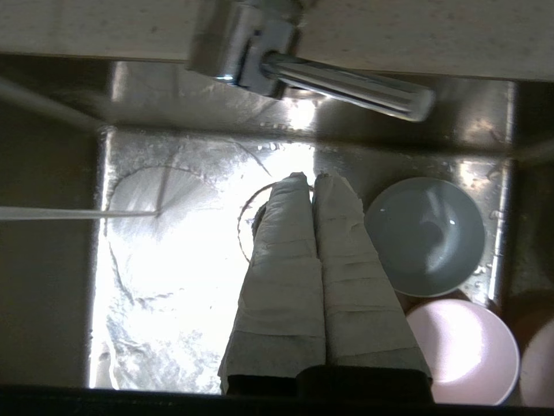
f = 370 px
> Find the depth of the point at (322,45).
Approximately 20.7 centimetres.
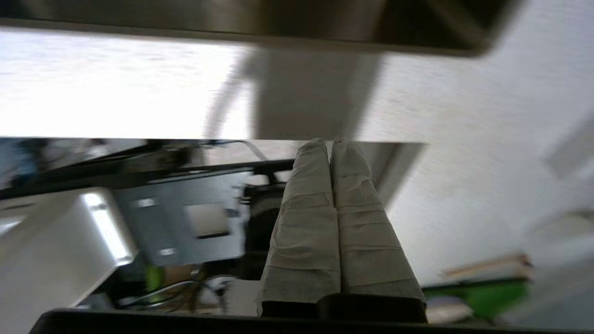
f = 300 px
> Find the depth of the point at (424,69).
Approximately 25.4 centimetres.
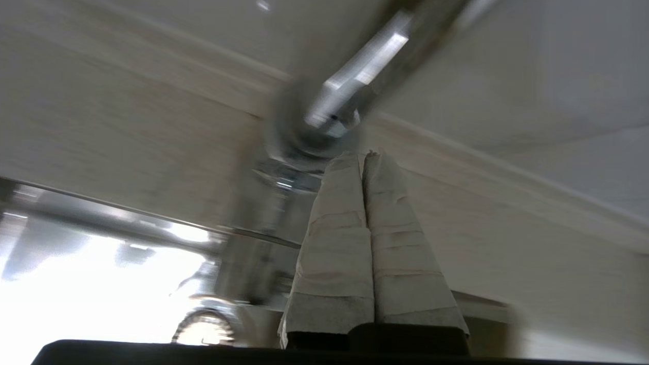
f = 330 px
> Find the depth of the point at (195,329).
Approximately 38.7 centimetres.
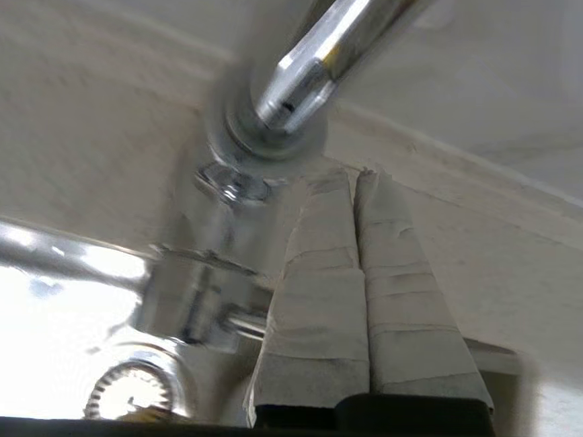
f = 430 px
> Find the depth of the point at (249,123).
Approximately 14.0 centimetres.
